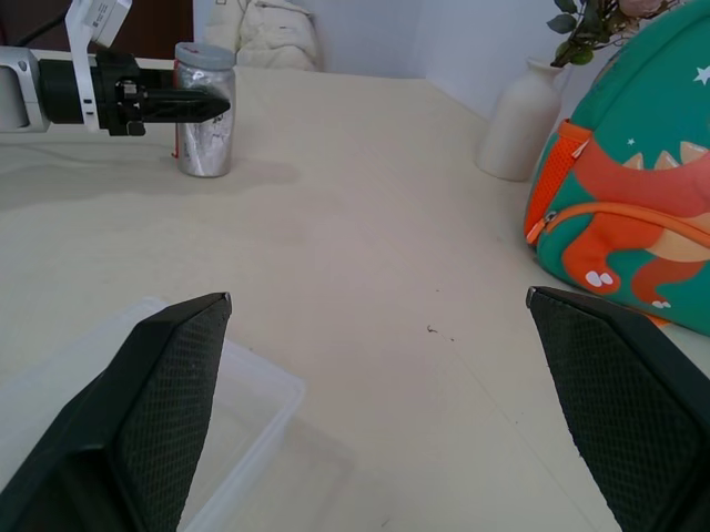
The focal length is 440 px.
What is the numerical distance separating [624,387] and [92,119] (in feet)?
1.25

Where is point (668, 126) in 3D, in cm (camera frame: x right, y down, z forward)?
(24.7, -10.4, 33.6)

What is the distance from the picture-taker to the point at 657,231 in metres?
0.34

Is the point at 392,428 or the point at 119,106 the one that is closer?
the point at 392,428

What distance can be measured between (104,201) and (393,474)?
30.7 centimetres

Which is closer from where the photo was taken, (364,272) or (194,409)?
(194,409)

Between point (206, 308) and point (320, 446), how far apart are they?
16.4cm

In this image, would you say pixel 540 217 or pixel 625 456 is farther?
pixel 540 217

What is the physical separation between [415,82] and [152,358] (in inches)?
34.84

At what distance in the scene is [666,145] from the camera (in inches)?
13.31

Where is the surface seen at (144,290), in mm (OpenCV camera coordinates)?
(-135, 20, 292)

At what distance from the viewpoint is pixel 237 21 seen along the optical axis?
1.28 meters

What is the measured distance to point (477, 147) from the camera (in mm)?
628

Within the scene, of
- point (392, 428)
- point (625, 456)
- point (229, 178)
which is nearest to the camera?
point (625, 456)

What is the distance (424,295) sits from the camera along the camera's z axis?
0.34 meters

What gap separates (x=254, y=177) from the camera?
0.44m

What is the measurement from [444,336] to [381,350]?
0.169 feet

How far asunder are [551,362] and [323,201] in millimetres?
352

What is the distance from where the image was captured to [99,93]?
0.33 metres

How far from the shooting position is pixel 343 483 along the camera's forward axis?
21.5 cm

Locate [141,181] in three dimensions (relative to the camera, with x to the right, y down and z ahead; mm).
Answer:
(-186, -72, 395)

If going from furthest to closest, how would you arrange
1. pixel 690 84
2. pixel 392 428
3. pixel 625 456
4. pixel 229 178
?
pixel 229 178, pixel 690 84, pixel 392 428, pixel 625 456

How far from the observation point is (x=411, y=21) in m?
0.90
